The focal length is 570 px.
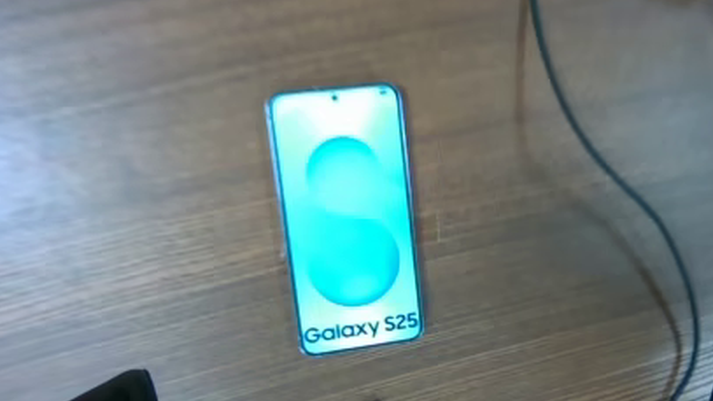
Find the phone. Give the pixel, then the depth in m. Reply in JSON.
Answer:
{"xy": [351, 233], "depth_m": 0.314}

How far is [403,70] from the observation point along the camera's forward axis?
0.316 meters

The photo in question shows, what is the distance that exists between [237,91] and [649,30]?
9.58 inches

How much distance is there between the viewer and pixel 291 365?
331mm

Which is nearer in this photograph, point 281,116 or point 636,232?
point 281,116

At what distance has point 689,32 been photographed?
0.324 metres

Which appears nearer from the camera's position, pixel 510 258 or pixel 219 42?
pixel 219 42

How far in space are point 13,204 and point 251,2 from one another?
0.515 feet

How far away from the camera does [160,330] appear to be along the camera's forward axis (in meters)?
0.323

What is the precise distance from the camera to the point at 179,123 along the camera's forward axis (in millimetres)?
311

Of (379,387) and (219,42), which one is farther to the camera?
(379,387)

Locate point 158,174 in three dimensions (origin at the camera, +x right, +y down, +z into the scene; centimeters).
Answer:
(-10.2, -1.4, 31.4)

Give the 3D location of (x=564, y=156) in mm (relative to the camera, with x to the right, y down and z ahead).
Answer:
(125, -26, 328)

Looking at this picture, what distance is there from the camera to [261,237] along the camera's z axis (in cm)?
32.1

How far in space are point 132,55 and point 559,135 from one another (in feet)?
0.777

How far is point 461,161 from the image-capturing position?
0.324m

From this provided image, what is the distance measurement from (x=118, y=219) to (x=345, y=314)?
0.129 m

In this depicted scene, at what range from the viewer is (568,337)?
1.121ft
